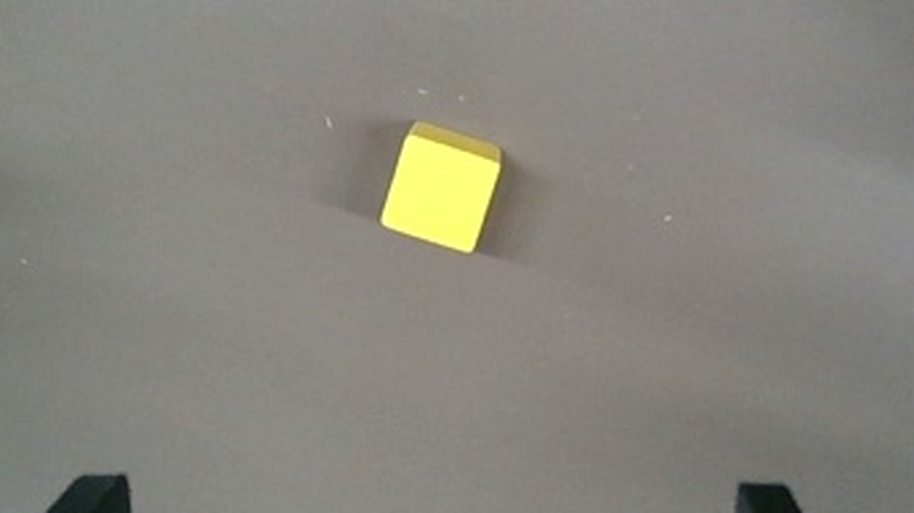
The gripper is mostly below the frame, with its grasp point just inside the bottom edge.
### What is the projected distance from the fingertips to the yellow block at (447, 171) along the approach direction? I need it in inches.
That'd be 13.9in.

